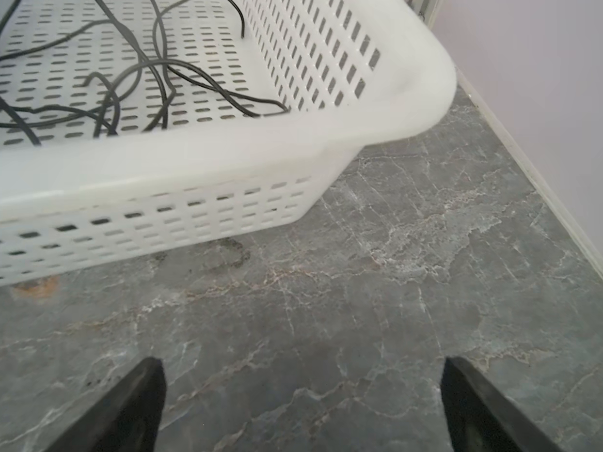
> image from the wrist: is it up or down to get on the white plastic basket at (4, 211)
The answer is up.
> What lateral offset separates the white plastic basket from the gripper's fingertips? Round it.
From here, 6 centimeters left.
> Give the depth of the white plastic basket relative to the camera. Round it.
The camera is 7 centimeters from the white plastic basket.
